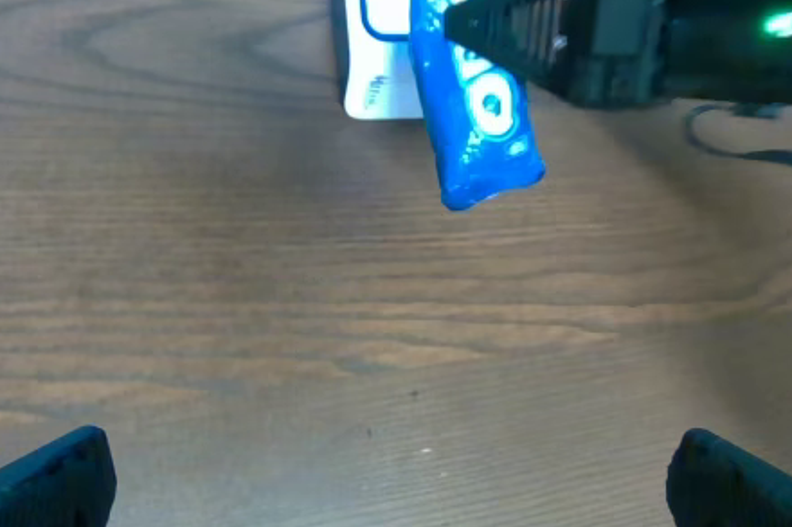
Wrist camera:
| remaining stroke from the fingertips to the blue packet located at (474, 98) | 21.8 cm |
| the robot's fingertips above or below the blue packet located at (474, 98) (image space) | Below |
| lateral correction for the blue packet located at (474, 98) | Right |
